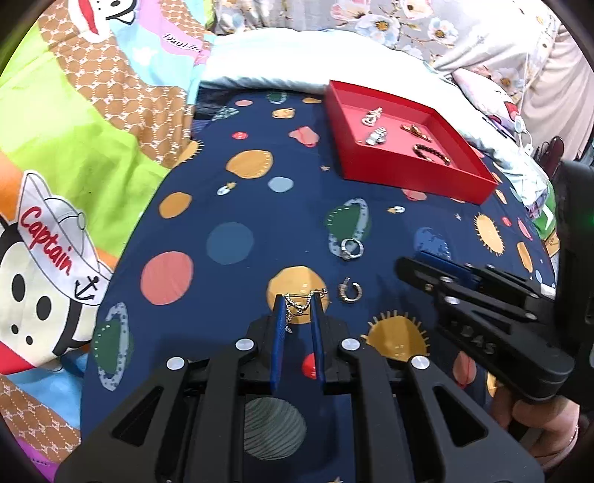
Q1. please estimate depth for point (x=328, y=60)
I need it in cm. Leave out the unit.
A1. 47.9

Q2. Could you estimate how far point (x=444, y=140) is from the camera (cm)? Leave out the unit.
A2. 34.5

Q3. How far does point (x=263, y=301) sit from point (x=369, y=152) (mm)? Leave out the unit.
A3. 174

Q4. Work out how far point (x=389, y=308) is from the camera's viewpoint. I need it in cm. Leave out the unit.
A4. 17.1

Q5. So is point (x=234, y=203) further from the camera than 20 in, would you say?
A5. No.

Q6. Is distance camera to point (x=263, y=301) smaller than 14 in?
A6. Yes.

